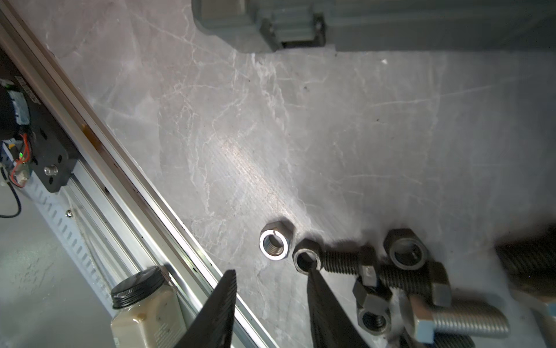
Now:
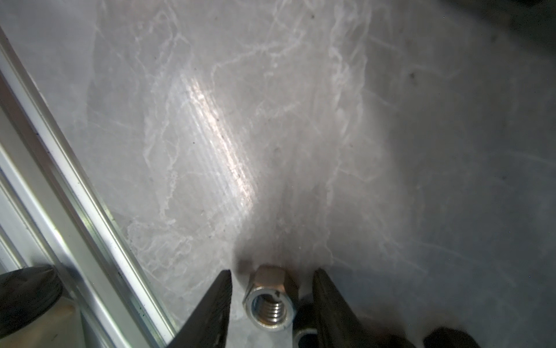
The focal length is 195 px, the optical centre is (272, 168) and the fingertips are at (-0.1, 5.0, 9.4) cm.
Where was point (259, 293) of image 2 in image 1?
[265, 235]
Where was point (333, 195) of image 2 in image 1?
[290, 165]
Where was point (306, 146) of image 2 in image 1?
[267, 144]
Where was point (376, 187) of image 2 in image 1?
[311, 152]
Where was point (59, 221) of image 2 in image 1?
[155, 237]
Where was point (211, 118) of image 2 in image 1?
[217, 147]
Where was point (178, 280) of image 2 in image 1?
[224, 251]
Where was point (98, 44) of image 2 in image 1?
[160, 132]
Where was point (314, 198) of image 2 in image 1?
[282, 171]
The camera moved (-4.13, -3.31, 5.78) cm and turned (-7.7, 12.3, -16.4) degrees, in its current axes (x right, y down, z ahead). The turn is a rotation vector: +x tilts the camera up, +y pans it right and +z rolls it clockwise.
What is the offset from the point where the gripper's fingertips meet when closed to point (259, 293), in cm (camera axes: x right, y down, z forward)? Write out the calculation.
In image 1: (265, 235)
Lens distortion: small
Without the rotation = (265, 235) rotated by (7.7, -12.3, 16.4) degrees = (208, 199)
Parallax in y = 199 - 293 = -94 px
Pixels from centre = 199 - 168 = 31 px
Depth = (focal length * move down - pixels from centre * move ahead) / parallax = (195 * (-3.31) - 31 * 5.78) / (-94) = (-645.45 - 179.18) / (-94) = -824.63 / (-94) = 8.8 cm
Right of the camera: about -0.6 cm
Down from the camera: about 5.3 cm
Offset = (right, down, depth) - fingertips = (-0.6, 5.3, 8.8) - (-0.1, 5.0, 9.4) = (-0.5, 0.3, -0.6) cm
Between the fingers? yes
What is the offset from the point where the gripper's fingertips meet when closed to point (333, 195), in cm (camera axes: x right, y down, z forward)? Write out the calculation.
In image 1: (290, 165)
Lens distortion: small
Without the rotation = (290, 165) rotated by (7.7, -12.3, 16.4) degrees = (252, 138)
Parallax in x = 252 - 333 = -81 px
Pixels from centre = 252 - 272 = -20 px
Depth = (focal length * move right - pixels from centre * move ahead) / parallax = (195 * (-4.13) - (-20) * 5.78) / (-81) = (-805.35 - (-115.6)) / (-81) = -689.75 / (-81) = 8.5 cm
Right of the camera = (x - centre x) * depth / focal length = (333 - 272) * 8.5 / 195 = 2.7 cm
Down from the camera = (y - centre y) * depth / focal length = (195 - 168) * 8.5 / 195 = 1.2 cm
Offset = (right, down, depth) - fingertips = (2.7, 1.2, 8.5) - (-0.1, 5.0, 9.4) = (2.8, -3.8, -0.9) cm
Between the fingers? no
